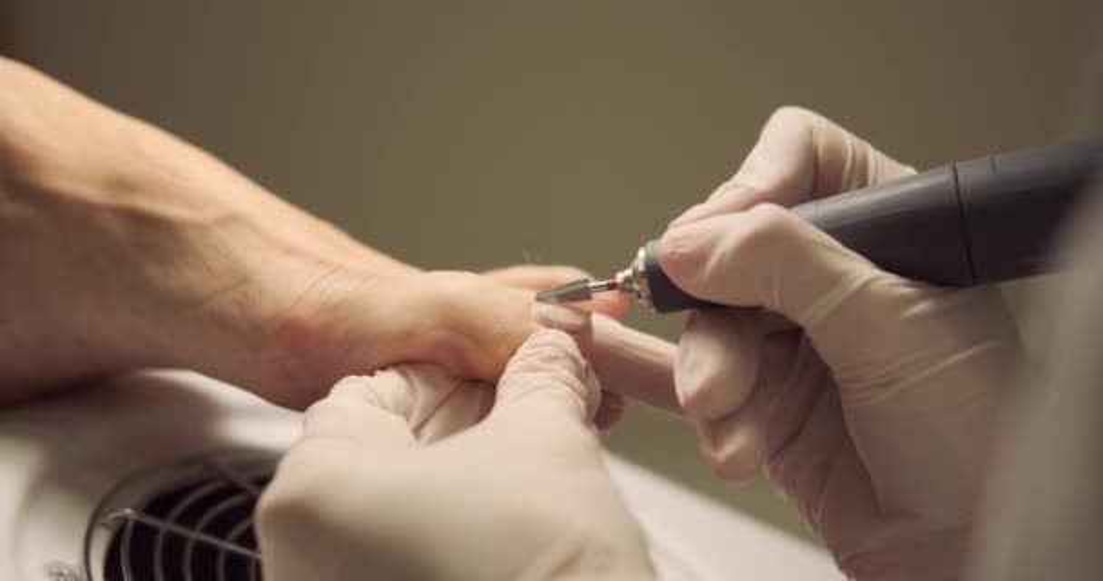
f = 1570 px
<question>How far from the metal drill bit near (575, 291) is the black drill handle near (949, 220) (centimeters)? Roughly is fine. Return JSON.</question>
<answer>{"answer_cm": 11}</answer>
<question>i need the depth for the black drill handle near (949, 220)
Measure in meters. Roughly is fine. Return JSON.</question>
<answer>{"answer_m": 0.38}</answer>
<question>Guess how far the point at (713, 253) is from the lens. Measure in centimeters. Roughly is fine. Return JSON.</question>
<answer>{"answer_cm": 40}</answer>
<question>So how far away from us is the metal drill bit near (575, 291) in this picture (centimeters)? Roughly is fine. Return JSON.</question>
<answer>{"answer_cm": 44}</answer>
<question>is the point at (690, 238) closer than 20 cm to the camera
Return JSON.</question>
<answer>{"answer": false}</answer>
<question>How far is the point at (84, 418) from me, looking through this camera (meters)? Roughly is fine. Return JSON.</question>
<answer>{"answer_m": 0.48}</answer>
